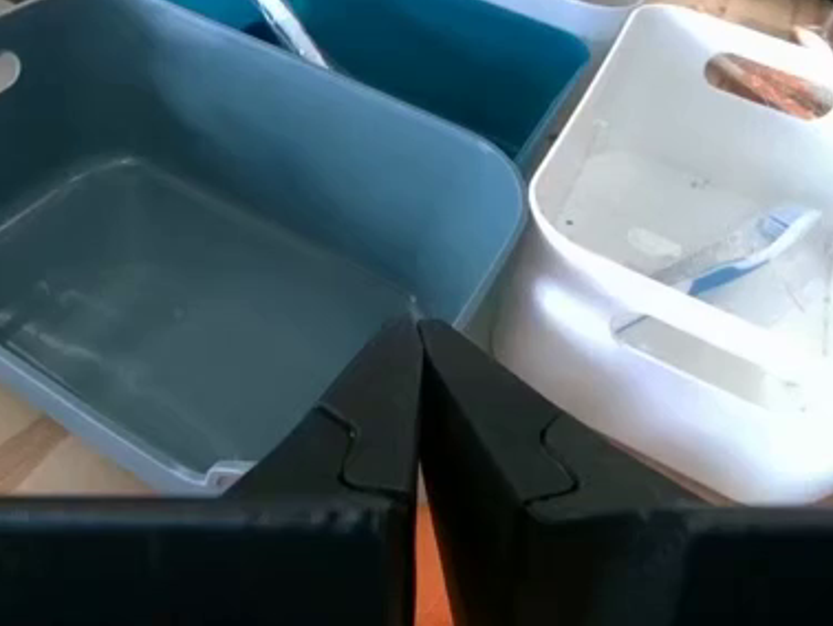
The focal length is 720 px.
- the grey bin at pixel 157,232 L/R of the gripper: Left
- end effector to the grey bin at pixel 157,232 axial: 7.5 inches
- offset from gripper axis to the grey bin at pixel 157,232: Left: 3.7 inches; down: 1.8 inches
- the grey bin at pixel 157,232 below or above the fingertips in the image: Above
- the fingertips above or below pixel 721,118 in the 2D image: Below
